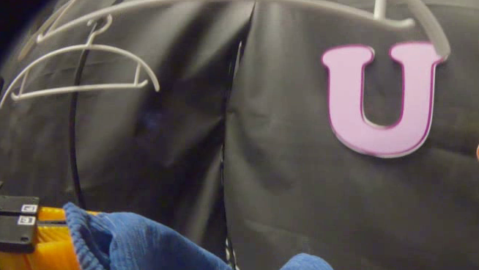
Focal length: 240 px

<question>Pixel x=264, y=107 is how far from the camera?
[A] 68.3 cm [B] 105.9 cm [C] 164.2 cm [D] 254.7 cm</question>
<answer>A</answer>
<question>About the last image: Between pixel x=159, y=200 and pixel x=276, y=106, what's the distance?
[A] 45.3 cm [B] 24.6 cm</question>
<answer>A</answer>
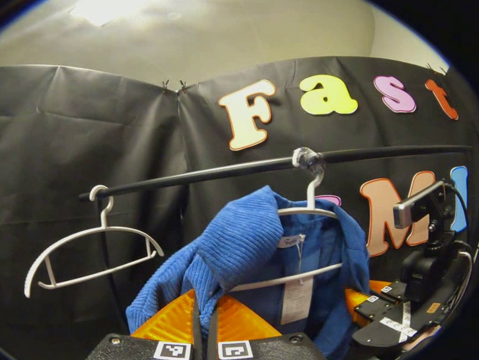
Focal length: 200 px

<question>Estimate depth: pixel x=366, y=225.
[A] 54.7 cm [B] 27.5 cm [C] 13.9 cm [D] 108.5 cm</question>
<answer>A</answer>
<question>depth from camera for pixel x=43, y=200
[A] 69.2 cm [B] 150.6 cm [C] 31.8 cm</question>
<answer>C</answer>
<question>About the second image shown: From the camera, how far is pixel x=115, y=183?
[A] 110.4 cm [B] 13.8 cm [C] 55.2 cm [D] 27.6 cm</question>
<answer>C</answer>
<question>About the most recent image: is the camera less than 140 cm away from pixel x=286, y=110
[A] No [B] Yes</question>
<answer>B</answer>
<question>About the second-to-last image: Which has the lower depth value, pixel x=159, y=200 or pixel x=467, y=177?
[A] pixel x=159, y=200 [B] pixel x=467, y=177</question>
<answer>B</answer>
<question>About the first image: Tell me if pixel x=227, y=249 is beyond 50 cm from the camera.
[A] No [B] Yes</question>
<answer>B</answer>
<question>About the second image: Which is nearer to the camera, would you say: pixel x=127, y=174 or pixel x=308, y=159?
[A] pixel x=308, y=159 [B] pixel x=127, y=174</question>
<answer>A</answer>
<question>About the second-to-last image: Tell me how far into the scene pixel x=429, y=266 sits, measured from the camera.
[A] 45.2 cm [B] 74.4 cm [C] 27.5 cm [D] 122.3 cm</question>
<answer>C</answer>
